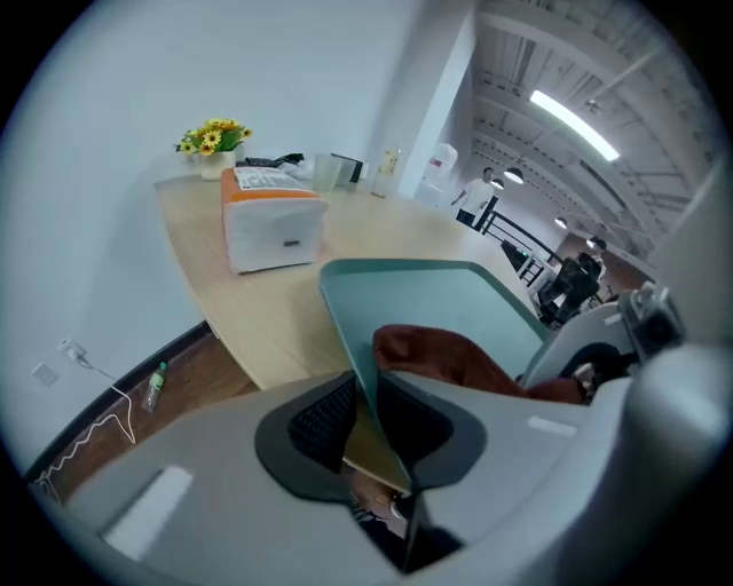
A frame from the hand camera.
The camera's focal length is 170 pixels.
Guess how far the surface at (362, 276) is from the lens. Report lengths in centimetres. I'd estimate 20 centimetres.
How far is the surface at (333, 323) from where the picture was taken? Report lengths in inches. Close to 5 inches.
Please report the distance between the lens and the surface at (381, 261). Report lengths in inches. About 8 inches.
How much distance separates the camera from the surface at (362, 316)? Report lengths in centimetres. About 15 centimetres.
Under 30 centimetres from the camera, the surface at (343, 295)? Yes
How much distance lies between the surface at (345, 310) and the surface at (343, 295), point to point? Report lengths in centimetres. 2 centimetres
